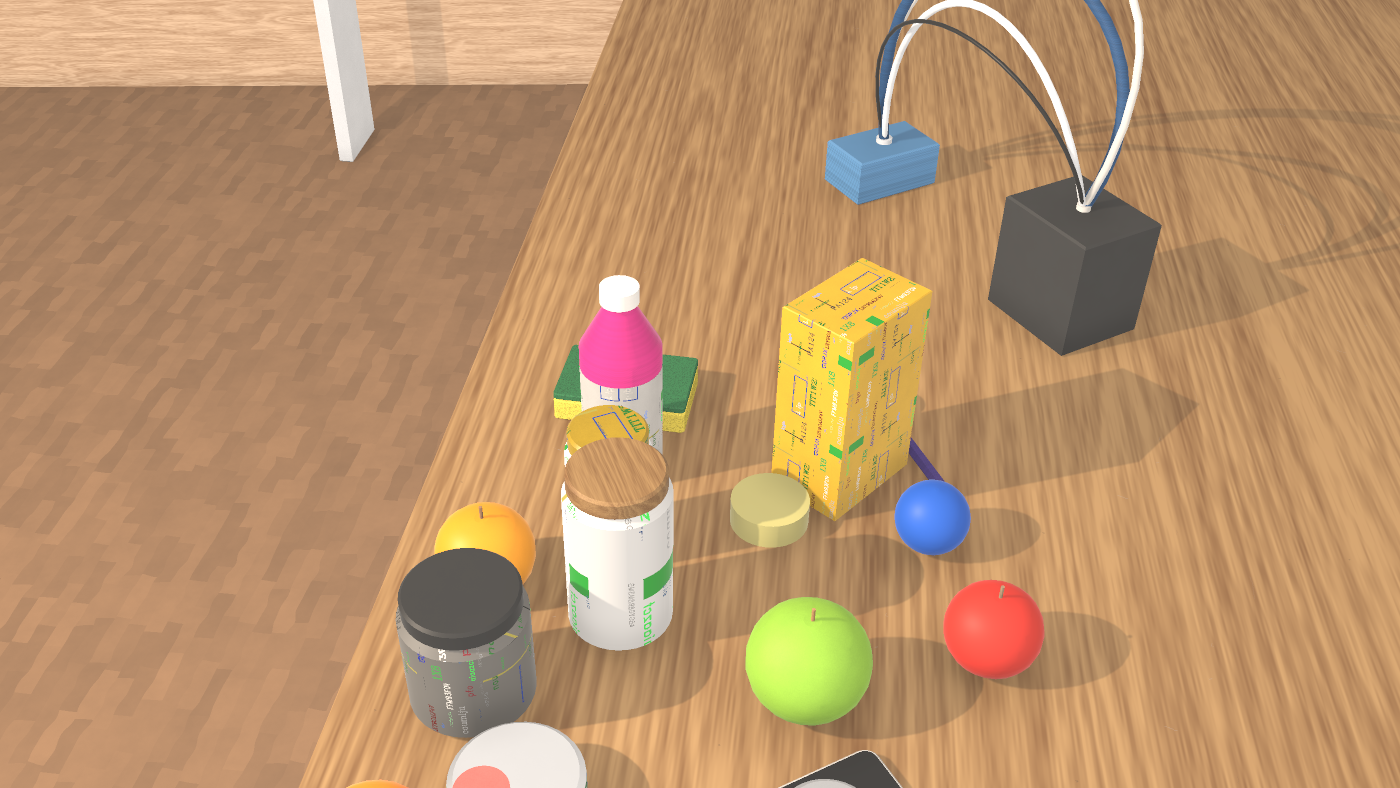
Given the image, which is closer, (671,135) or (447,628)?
(447,628)

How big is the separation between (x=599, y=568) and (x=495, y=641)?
0.088m

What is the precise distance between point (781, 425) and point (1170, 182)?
695 millimetres

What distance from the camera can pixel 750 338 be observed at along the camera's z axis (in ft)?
4.051

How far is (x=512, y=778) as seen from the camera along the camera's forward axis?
2.649 ft

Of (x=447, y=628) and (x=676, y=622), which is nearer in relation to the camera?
(x=447, y=628)

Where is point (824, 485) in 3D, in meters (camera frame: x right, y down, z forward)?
(0.096, 0.071, 1.030)

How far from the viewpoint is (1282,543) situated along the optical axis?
1031mm

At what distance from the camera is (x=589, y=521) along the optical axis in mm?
860

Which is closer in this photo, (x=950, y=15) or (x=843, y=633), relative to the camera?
(x=843, y=633)

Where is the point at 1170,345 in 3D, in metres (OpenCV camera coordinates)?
(0.437, -0.045, 1.237)

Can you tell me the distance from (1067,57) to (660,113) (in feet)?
1.838

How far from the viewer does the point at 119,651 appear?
194.2cm

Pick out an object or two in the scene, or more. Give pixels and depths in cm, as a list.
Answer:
- jar [618,543]: 86.4 cm
- ball [932,517]: 97.8 cm

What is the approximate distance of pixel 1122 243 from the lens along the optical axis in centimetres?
117.0

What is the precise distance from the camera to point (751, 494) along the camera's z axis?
3.388 feet

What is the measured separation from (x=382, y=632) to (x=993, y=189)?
0.853 m

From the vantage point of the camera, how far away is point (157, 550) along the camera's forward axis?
210.6 centimetres
